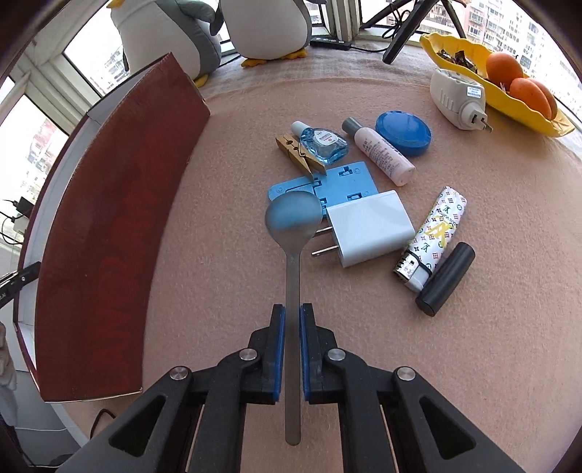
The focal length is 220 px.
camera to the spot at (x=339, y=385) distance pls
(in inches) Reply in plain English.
From where the picture was taken, the spot at (x=339, y=385) is about 2.6 in away.

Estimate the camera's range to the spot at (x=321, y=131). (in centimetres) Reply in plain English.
The depth of the spot at (x=321, y=131) is 15.9 cm.

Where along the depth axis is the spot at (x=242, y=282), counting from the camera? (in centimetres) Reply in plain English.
The z-distance from the camera to the spot at (x=242, y=282) is 15.2 cm.

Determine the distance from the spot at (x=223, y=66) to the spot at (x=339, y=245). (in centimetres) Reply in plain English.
The 3D distance between the spot at (x=223, y=66) and the spot at (x=339, y=245) comes to 39.9 cm.

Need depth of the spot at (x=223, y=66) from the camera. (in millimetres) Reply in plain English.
From the viewpoint of this photo, the spot at (x=223, y=66) is 287 mm away.

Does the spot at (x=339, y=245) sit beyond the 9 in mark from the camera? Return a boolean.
false

